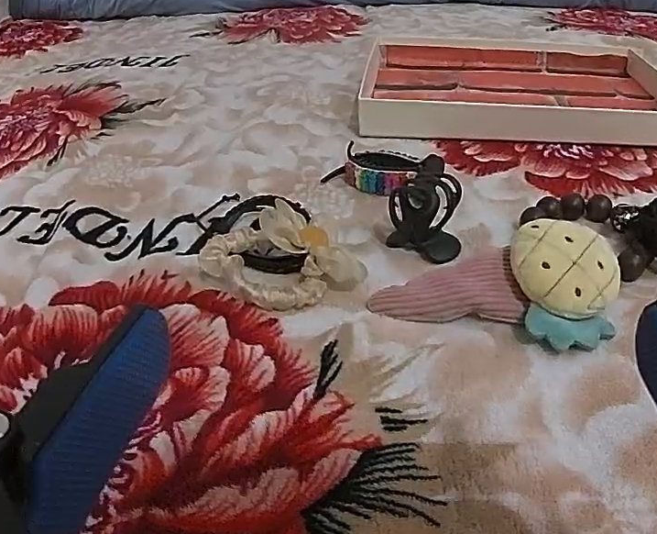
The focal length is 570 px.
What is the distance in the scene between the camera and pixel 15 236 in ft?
1.25

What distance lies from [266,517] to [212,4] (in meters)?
1.02

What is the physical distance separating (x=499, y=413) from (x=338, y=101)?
41.4cm

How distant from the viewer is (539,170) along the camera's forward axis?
1.406 ft

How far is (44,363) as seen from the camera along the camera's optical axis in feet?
0.87

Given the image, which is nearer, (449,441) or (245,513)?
(245,513)

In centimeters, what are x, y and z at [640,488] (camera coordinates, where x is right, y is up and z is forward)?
(11.5, -9.3, 18.5)

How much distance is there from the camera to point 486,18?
2.831ft

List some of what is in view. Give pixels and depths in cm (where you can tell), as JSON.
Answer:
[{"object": "shallow cream tray", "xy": [529, 123], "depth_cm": 45.7}, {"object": "striped bracelet", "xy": [377, 172]}, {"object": "pineapple plush clip", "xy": [565, 272], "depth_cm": 26.3}, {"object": "cream scrunchie", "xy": [277, 259], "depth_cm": 32.1}]

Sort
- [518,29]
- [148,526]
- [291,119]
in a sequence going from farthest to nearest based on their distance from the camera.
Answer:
[518,29], [291,119], [148,526]

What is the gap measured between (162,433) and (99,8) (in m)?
1.08

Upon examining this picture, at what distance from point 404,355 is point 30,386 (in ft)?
0.61

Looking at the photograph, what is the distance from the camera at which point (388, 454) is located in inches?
8.79

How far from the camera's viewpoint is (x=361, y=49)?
28.96 inches

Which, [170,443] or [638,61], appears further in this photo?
[638,61]

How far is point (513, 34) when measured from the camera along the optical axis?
78.0cm

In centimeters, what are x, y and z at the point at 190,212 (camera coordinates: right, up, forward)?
(-10.0, 3.7, 40.1)

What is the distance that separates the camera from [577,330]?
261 mm
